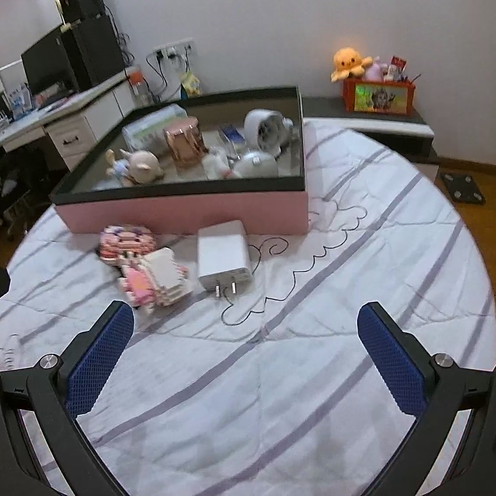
If the box seen at (378, 97) were set centered on the white plug adapter, would some of the white plug adapter still show around it when seen from above? Answer: no
Would it be a mistake to say the box seen at (378, 97) is bigger than the white plug adapter? Answer: no
